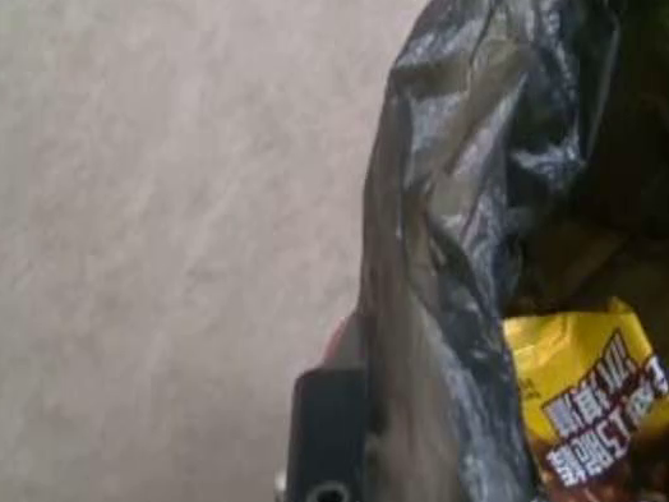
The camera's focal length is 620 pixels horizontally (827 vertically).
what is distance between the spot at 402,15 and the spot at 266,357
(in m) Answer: roughly 0.250 meters
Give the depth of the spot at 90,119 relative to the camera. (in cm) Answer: Depth: 42.2 centimeters.
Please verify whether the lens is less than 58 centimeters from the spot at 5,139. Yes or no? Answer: Yes.
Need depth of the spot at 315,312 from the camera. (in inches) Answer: 17.1 inches, roughly.
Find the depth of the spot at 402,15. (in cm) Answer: The depth is 53.5 centimeters.
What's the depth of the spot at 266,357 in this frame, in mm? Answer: Roughly 425 millimeters from the viewpoint.
